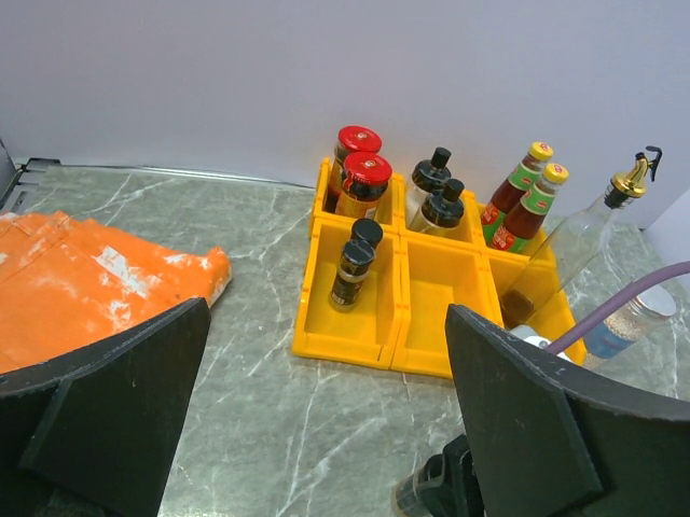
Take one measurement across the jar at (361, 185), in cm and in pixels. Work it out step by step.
Physical size ≈ 5.7 cm
Edge pixels: (343, 182), (385, 189)
Size in pixels = sqrt((385 - 343)^2 + (189 - 182)^2) = 43 px
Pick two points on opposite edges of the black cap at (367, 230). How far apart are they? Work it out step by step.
Physical size ≈ 3.9 cm
Edge pixels: (353, 225), (382, 237)
Size in pixels = sqrt((382 - 353)^2 + (237 - 225)^2) = 31 px
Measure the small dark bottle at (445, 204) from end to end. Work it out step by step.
Physical size ≈ 8.3 cm
Edge pixels: (428, 233), (460, 182)
Size in pixels = sqrt((460 - 428)^2 + (233 - 182)^2) = 60 px
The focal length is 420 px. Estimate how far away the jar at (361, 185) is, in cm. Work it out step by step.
Distance from the camera = focal length * physical size / size in pixels = 420 * 5.7 / 43 = 55.7 cm
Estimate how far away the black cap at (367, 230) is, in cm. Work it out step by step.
Distance from the camera = focal length * physical size / size in pixels = 420 * 3.9 / 31 = 52.8 cm
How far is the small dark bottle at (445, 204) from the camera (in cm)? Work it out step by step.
Distance from the camera = focal length * physical size / size in pixels = 420 * 8.3 / 60 = 58.1 cm
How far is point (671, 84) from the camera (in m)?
0.647
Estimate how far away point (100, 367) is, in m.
0.085
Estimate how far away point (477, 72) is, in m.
0.608
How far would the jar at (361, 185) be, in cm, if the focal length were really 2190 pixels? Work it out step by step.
Distance from the camera = focal length * physical size / size in pixels = 2190 * 5.7 / 43 = 290.3 cm
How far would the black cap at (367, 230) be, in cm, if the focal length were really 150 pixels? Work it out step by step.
Distance from the camera = focal length * physical size / size in pixels = 150 * 3.9 / 31 = 18.9 cm
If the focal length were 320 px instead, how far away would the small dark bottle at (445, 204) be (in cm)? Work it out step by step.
Distance from the camera = focal length * physical size / size in pixels = 320 * 8.3 / 60 = 44.3 cm
